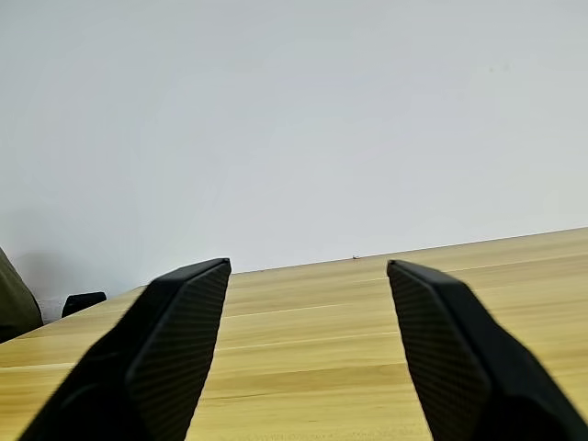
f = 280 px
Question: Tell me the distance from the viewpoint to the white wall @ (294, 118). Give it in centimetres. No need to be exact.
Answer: 70

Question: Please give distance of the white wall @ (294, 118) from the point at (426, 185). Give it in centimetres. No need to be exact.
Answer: 38

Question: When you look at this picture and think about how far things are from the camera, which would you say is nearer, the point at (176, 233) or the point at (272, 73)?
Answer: point at (272, 73)

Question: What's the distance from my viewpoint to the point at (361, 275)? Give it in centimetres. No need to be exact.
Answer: 61

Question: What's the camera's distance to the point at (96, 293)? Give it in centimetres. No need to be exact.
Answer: 86

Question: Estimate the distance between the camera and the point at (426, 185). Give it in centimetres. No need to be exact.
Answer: 71

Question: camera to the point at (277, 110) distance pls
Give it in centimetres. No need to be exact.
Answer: 70

